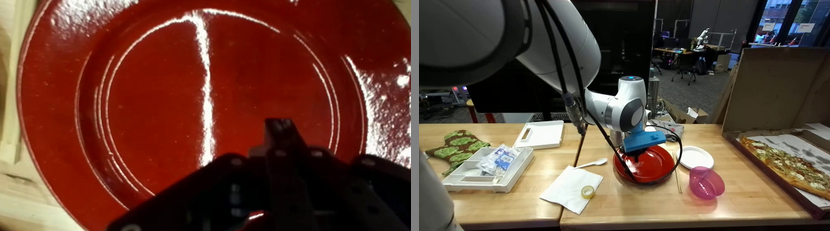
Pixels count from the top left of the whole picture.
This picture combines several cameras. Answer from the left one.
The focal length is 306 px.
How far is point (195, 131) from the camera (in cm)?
21.4
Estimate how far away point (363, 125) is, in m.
0.190
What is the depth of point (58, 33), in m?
0.184
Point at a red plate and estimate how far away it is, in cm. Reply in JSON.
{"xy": [158, 94], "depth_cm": 20.8}
